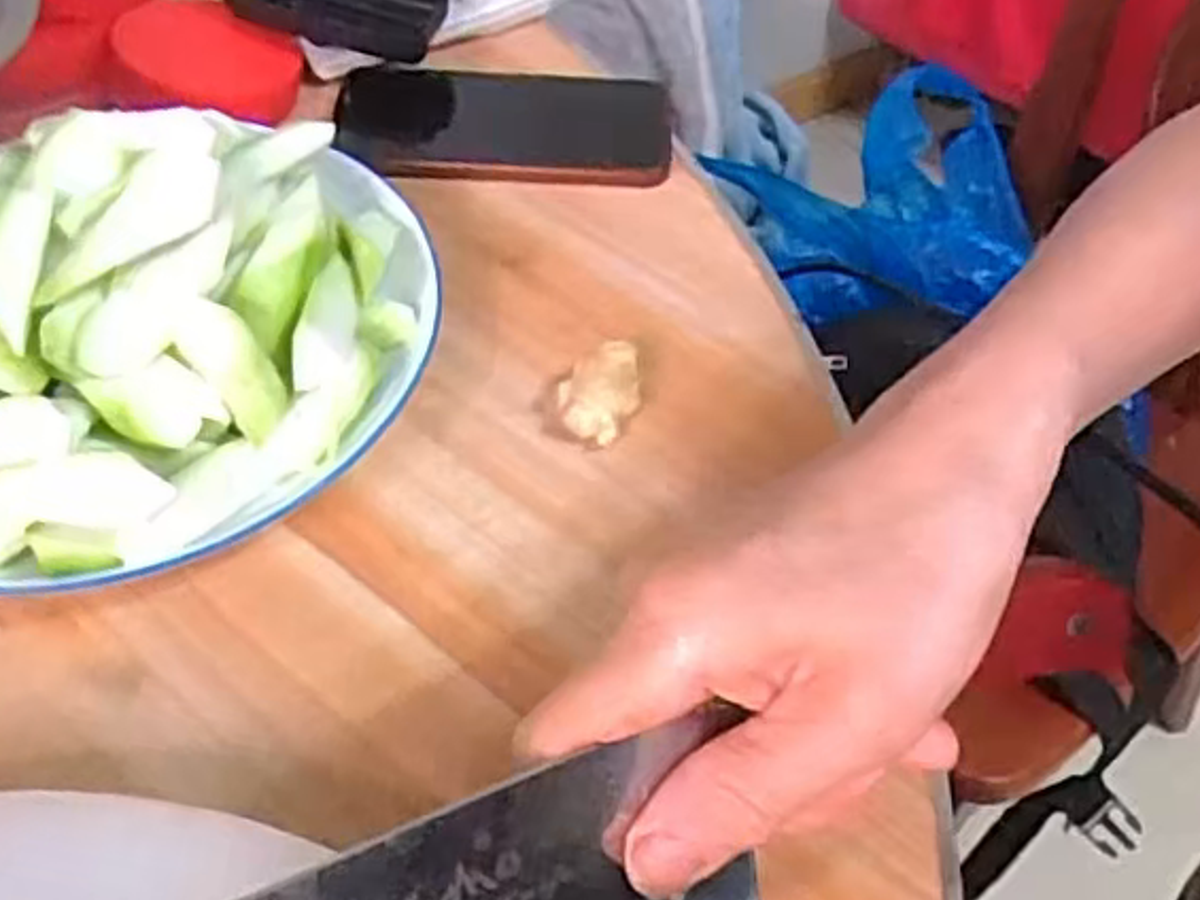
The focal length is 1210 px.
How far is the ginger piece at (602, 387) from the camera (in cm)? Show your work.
Edge pixels: (606, 339), (605, 448)
Real size: about 4.2 cm
Size in the image = sqrt((606 - 605)^2 + (448 - 339)^2) = 109 px
Distance = focal length * real size / size in the image = 1210 * 4.2 / 109 = 46.6 cm
